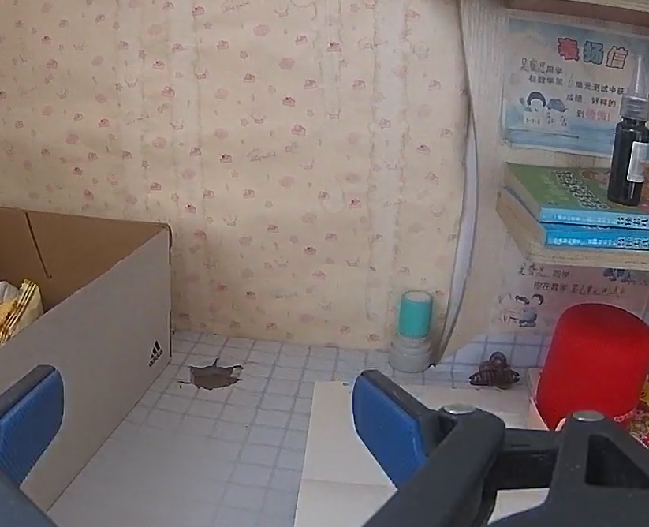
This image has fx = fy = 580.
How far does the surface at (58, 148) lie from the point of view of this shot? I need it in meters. I'd estimate 0.480 m.
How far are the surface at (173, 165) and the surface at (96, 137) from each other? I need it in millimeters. The distance is about 74 mm.
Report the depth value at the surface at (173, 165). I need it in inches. Approximately 18.8 in.
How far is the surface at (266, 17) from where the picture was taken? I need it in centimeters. I'd say 42.6 cm.
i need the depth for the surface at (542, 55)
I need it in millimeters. I'd estimate 397 mm.
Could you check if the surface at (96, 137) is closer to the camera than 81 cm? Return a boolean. true
